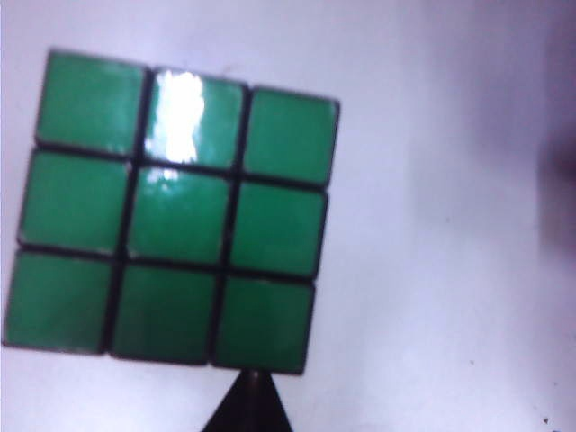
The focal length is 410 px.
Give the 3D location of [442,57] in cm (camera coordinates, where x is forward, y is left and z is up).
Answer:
(15.0, -5.4, 5.7)

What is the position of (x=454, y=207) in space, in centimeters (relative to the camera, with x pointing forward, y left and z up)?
(15.0, -5.9, 0.3)

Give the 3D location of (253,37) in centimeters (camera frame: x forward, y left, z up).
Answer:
(14.1, 1.4, 6.1)

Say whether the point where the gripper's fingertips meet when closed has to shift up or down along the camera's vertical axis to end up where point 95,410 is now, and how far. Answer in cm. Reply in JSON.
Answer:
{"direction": "down", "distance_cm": 2.7}

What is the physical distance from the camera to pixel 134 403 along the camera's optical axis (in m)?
0.14

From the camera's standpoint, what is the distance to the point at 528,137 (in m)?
0.15

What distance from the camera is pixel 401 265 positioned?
0.484 ft

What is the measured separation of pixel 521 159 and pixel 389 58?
0.06 metres

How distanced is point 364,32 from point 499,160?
68mm

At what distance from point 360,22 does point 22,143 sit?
0.395ft

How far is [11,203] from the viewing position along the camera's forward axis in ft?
0.43

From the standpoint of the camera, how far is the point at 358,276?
0.477 feet

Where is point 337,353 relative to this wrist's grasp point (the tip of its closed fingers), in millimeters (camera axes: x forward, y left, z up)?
(48, -24, -12)

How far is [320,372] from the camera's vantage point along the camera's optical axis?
0.14 m

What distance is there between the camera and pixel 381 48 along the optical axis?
0.15 metres

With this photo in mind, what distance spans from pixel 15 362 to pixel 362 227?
0.399ft

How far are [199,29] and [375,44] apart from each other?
0.202 ft

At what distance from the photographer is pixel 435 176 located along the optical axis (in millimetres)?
149

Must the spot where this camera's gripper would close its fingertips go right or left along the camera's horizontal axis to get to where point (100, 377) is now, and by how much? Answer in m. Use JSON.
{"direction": "left", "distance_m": 0.054}

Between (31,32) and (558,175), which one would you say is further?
(558,175)

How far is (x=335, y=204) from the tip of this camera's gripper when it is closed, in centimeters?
6.8

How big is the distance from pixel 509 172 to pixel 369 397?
0.10m

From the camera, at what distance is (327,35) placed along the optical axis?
0.14 m
